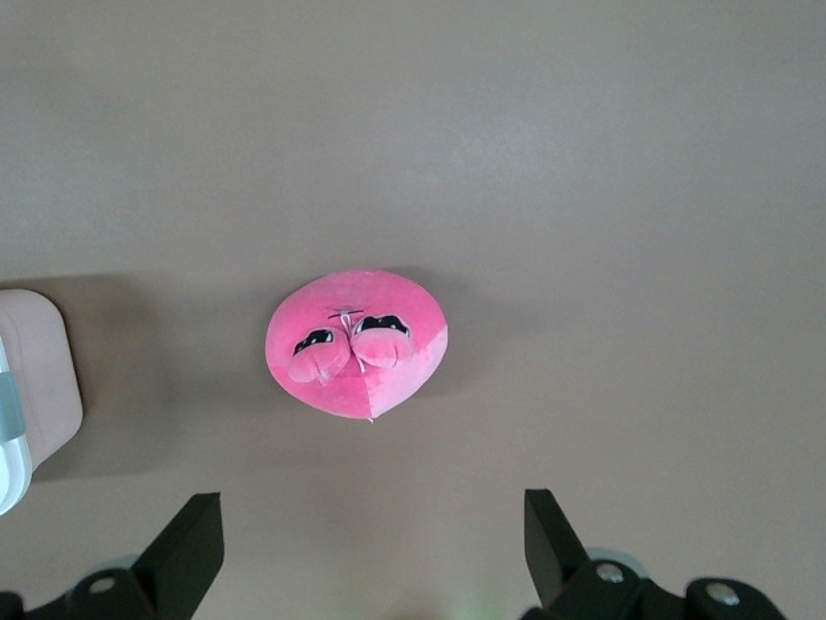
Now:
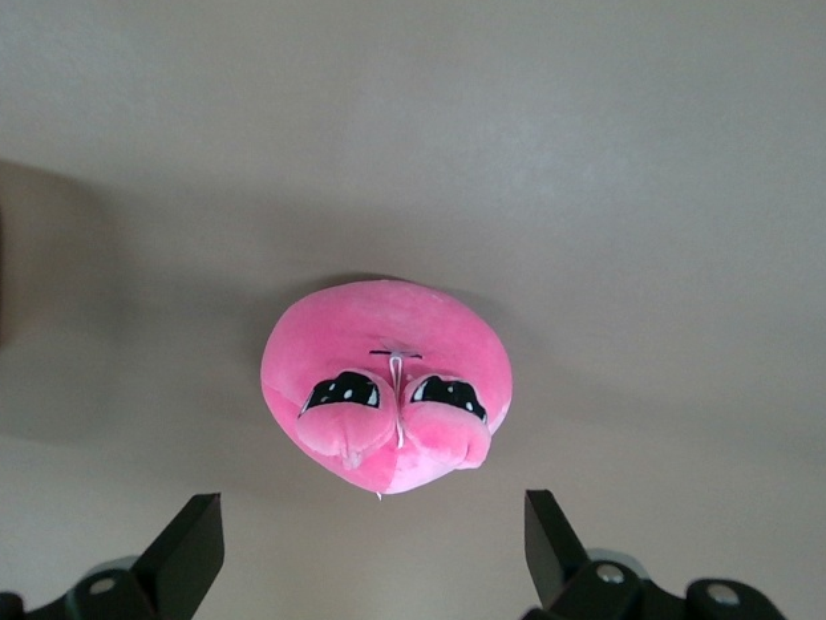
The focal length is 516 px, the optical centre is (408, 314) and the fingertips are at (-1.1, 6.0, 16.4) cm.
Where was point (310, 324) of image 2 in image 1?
[287, 314]
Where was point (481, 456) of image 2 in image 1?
[407, 353]
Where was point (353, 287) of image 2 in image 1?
[312, 283]
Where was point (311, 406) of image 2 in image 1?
[293, 357]
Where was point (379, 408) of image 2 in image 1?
[333, 342]
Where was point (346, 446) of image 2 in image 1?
[317, 368]
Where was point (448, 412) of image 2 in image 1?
[377, 332]
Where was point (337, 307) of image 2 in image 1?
[302, 297]
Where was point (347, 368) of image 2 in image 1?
[313, 329]
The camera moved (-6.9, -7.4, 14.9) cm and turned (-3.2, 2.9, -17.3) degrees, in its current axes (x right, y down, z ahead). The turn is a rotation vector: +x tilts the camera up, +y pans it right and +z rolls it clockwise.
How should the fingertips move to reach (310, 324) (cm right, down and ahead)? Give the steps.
In image 1: (287, 314)
Lens distortion: small
Corrected for the turn = (287, 314) rotated by (3.2, -2.9, 17.3) degrees = (269, 245)
Shift in y = 245 − 324 = -79 px
Pixels from centre = 245 − 314 = -69 px
Depth = (focal length × move down − pixels from centre × move ahead) / shift = (516 × (-7.4) − (-69) × 14.9) / (-79) = (-3818.4 − (-1028.1)) / (-79) = -2790.3 / (-79) = 35.3 cm
Right of the camera = (x − centre x) × depth / focal length = (310 − 408) × 35.3 / 516 = -6.7 cm
Down from the camera = (y − centre y) × depth / focal length = (324 − 314) × 35.3 / 516 = 0.7 cm
From the fingertips = (right, down, depth) − fingertips = (-6.7, 0.7, 35.3) − (-1.1, 6.0, 16.4) = (-5.6, -5.3, 18.9) cm
Between the fingers? no
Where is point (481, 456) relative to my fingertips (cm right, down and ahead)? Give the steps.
In image 1: (407, 353)
Lens distortion: small
Corrected for the turn = (407, 353) rotated by (3.2, -2.9, 17.3) degrees = (374, 319)
Shift in y = 319 − 456 = -137 px
Pixels from centre = 319 − 314 = 5 px
Depth = (focal length × move down − pixels from centre × move ahead) / shift = (516 × (-7.4) − 5 × 14.9) / (-137) = (-3818.4 − 74.5) / (-137) = -3892.9 / (-137) = 28.4 cm
Right of the camera = (x − centre x) × depth / focal length = (481 − 408) × 28.4 / 516 = 4.0 cm
Down from the camera = (y − centre y) × depth / focal length = (456 − 314) × 28.4 / 516 = 7.8 cm
From the fingertips = (right, down, depth) − fingertips = (4.0, 7.8, 28.4) − (-1.1, 6.0, 16.4) = (5.1, 1.8, 12.0) cm
Between the fingers? no
